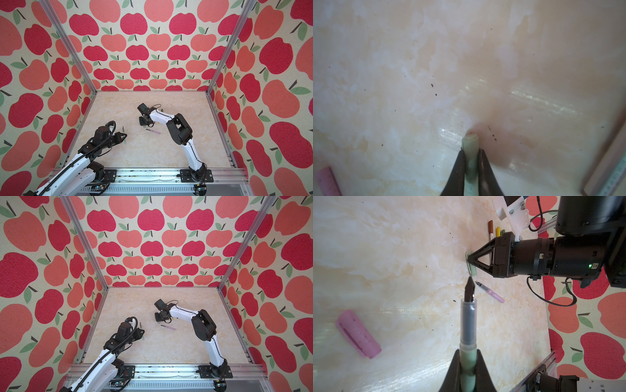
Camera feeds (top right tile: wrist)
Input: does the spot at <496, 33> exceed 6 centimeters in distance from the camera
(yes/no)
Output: Yes.
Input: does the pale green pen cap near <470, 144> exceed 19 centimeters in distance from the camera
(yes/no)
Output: No.
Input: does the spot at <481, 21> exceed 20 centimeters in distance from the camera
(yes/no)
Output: No.
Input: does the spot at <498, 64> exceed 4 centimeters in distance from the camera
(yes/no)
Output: Yes.
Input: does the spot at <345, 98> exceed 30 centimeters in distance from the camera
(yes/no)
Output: No.
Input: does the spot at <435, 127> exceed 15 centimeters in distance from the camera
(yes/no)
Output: No.
